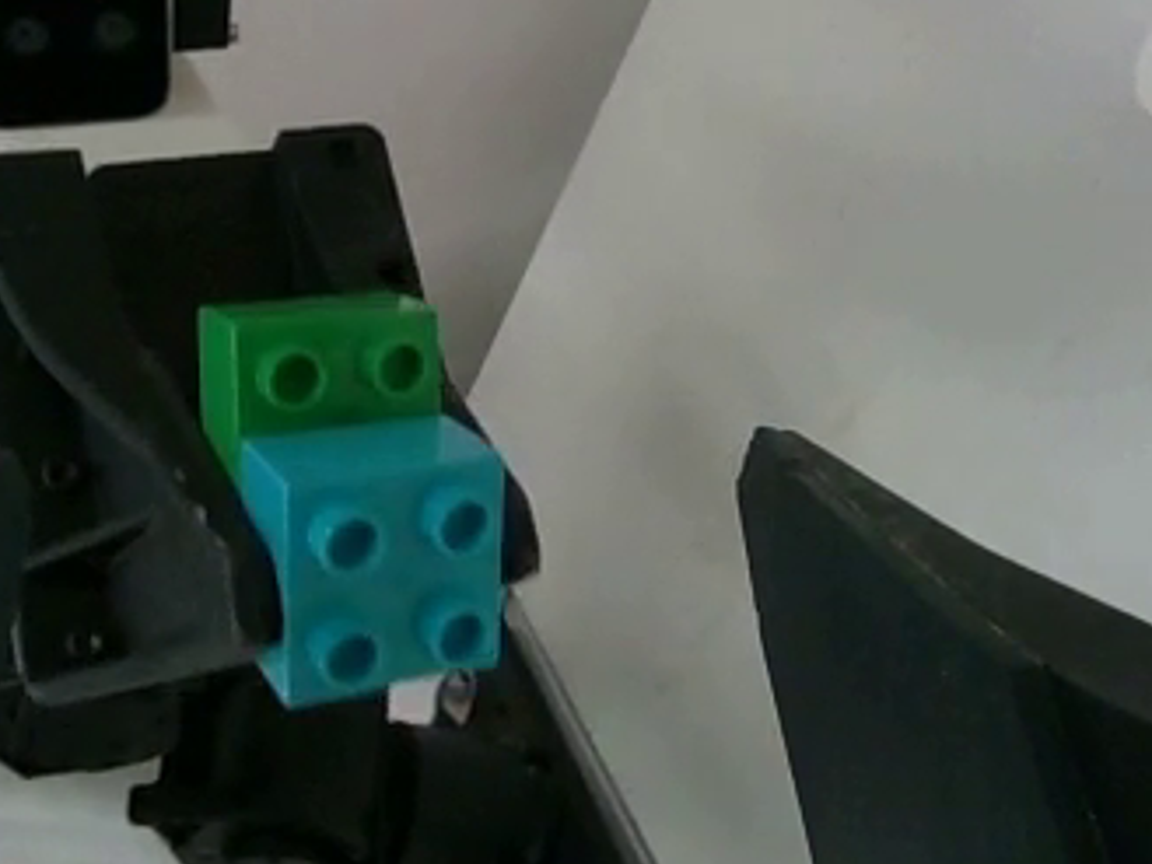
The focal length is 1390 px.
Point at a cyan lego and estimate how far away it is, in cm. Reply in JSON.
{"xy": [383, 550], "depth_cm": 17.9}
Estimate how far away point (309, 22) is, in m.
0.720
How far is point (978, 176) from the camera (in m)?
0.418
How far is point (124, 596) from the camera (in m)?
0.235
